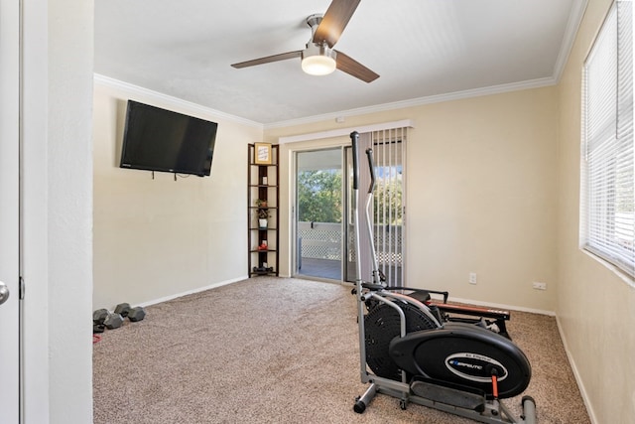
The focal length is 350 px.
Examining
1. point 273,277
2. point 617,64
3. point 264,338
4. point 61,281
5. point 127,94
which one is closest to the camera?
point 61,281

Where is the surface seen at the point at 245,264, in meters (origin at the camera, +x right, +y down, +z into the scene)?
(-1.08, 0.79, 5.19)

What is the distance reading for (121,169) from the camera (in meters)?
3.61

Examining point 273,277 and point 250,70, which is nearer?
point 250,70

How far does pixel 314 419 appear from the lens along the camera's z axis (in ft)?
5.98

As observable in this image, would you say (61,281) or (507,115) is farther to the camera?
(507,115)

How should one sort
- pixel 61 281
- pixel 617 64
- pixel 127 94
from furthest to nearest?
pixel 127 94 > pixel 617 64 > pixel 61 281

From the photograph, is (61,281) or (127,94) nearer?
(61,281)

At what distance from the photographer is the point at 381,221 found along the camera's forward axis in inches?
171

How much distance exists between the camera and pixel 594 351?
177 cm

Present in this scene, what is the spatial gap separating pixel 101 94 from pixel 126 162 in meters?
0.68

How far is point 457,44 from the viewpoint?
8.89ft

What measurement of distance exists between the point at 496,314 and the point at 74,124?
2.70 metres

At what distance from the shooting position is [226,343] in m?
2.81

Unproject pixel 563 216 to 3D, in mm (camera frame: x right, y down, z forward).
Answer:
(2185, 44, 3074)

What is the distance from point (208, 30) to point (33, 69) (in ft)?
5.83

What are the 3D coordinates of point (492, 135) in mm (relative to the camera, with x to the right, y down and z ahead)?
(1899, -828, 3746)

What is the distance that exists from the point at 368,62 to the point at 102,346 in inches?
127

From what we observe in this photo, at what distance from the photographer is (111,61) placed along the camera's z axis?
3.02 metres

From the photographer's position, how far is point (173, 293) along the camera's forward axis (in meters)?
4.14

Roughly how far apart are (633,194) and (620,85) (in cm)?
53

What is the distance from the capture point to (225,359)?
251 cm

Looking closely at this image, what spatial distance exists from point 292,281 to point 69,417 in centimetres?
393
